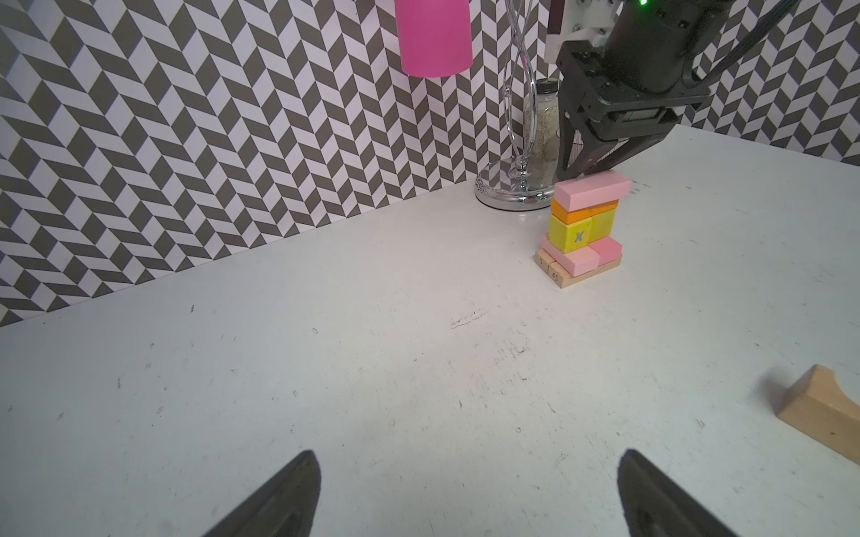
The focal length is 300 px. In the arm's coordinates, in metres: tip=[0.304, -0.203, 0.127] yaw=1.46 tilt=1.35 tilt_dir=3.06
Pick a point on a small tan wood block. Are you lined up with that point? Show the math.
Small tan wood block: at (819, 411)
Where the gripper would land if it went straight down: below the image
Gap right in the image: about 0.210 m
Gap up in the image: about 0.057 m
Image right, in the arm's axes = (cos(yaw), sin(yaw)) = (cos(1.46), sin(1.46)) = (0.111, 0.994)
Image up, in the arm's axes = (-sin(yaw), cos(yaw)) = (-0.994, 0.111)
Move = gap right * image right + gap up * image up = 0.210 * (0.111, 0.994) + 0.057 * (-0.994, 0.111) = (-0.033, 0.215) m
New position = tip + move = (0.304, -0.203) + (-0.033, 0.215) = (0.271, 0.012) m
Length of the move = sqrt((-0.033)^2 + 0.215^2) = 0.218 m
Lined up (within 0.02 m)? 0.218 >= 0.02, so no
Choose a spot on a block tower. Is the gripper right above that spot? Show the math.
Block tower: at (578, 252)
Where the gripper would land if it went straight down: below the image
Gap right in the image: about 0.112 m
Gap up in the image: about 0.222 m
Image right, in the arm's axes = (cos(yaw), sin(yaw)) = (cos(1.46), sin(1.46)) = (0.111, 0.994)
Image up, in the arm's axes = (-sin(yaw), cos(yaw)) = (-0.994, 0.111)
Move = gap right * image right + gap up * image up = 0.112 * (0.111, 0.994) + 0.222 * (-0.994, 0.111) = (-0.208, 0.136) m
New position = tip + move = (0.304, -0.203) + (-0.208, 0.136) = (0.096, -0.067) m
Length of the move = sqrt((-0.208)^2 + 0.136^2) = 0.249 m
Lined up (within 0.02 m)? 0.249 >= 0.02, so no
